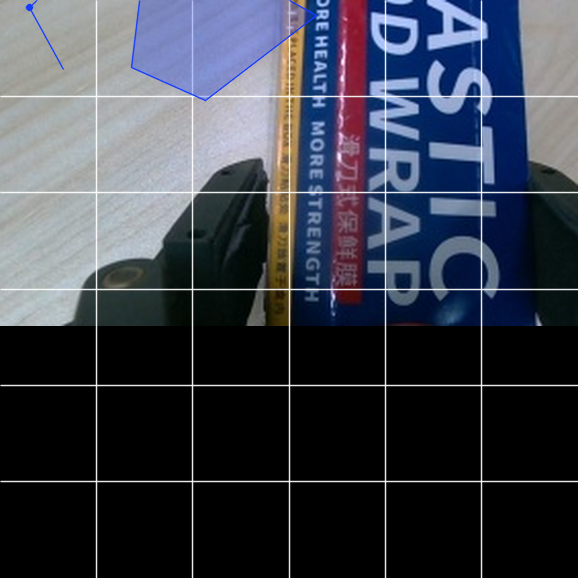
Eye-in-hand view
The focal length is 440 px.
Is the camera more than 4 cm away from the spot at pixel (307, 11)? Yep.
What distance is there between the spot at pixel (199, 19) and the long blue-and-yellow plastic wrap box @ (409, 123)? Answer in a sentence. It's about 9.2 cm.
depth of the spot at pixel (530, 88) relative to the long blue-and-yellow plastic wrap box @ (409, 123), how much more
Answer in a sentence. My estimate is 7.2 cm.
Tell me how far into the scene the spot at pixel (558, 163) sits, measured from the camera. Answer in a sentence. It's roughly 13.8 cm from the lens.
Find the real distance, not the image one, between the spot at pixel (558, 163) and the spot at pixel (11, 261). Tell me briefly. Roughly 16.5 cm in a straight line.
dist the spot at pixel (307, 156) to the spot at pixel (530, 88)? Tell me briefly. Just about 11.0 cm.
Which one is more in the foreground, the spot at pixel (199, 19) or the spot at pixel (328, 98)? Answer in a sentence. The spot at pixel (328, 98) sits closer.
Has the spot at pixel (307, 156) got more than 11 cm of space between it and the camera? Nope.
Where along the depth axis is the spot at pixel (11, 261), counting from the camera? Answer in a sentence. It's 12.5 cm away.
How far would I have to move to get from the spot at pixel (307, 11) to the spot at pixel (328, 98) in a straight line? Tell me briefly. Looks like 1.6 cm.
